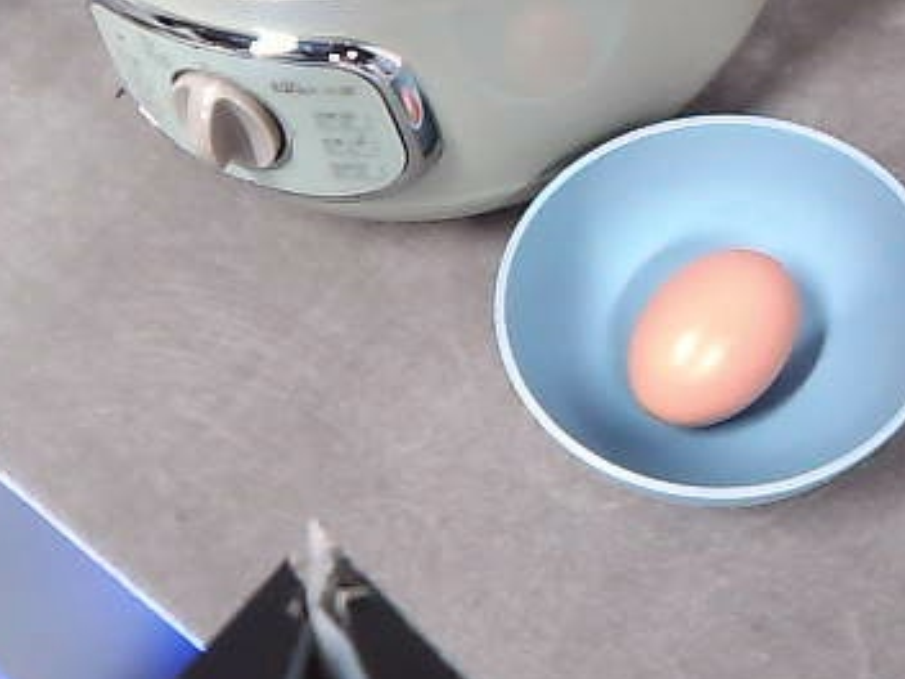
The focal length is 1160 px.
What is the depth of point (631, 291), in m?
0.383
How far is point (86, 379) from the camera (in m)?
0.442
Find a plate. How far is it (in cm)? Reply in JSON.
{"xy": [582, 394], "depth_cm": 36.4}
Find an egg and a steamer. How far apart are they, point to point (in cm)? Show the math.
Egg: at (716, 335), depth ~ 34.0 cm
Steamer: at (505, 34), depth ~ 32.6 cm
Gap in the image plane ~ 10.6 cm
Depth gap = 34.0 - 32.6 = 1.4 cm
Total distance = sqrt(gap in the image plane**2 + depth gap**2) = sqrt(10.6**2 + 1.4**2) = 10.7 cm
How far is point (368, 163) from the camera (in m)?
0.362
